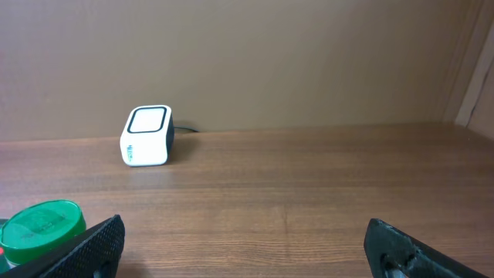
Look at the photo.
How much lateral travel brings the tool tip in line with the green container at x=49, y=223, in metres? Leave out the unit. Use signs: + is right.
-0.196

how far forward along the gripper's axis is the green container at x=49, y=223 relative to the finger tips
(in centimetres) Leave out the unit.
11.7

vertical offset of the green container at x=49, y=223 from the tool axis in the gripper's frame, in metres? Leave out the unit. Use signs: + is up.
-0.109

